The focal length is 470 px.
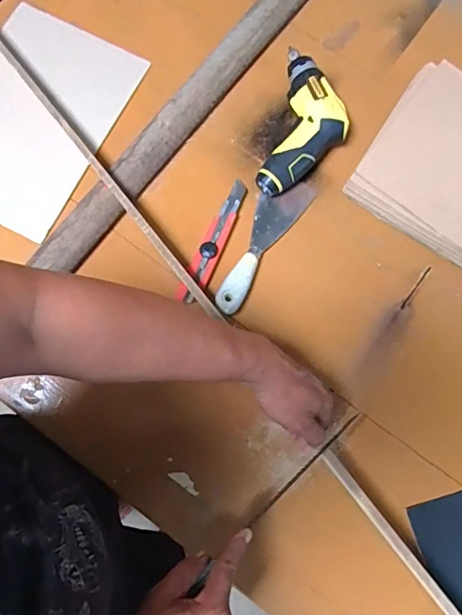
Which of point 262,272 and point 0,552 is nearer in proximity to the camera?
point 0,552

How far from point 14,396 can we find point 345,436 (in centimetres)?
39.8

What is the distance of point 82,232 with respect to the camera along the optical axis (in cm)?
59.3

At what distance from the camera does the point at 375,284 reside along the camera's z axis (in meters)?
0.611

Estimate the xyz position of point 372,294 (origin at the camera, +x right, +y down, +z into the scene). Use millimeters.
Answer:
(179, -16, 608)

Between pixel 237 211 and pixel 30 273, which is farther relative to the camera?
pixel 237 211

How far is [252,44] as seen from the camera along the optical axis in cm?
67.4

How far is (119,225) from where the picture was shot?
1.994 feet

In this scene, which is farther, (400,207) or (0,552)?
(400,207)

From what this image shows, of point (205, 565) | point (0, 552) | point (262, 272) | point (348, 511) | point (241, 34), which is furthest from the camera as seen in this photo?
point (241, 34)

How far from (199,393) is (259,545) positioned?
0.187 metres

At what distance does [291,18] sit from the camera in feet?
2.294

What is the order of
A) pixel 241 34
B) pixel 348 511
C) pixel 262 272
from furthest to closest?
pixel 241 34 > pixel 262 272 > pixel 348 511

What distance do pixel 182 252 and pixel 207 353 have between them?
0.766ft

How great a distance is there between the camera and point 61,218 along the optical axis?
0.602 meters

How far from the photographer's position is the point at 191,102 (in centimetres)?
64.2

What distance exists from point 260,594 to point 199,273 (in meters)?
0.383

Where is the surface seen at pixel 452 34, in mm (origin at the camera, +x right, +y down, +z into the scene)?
(313, -384, 700)

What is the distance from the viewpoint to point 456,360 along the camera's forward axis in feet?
1.968

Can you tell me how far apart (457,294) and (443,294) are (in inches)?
0.66

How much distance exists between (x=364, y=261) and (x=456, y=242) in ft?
0.372

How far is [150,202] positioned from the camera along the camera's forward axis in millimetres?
621

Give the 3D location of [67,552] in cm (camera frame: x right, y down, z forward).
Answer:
(-11.2, 16.9, 31.3)
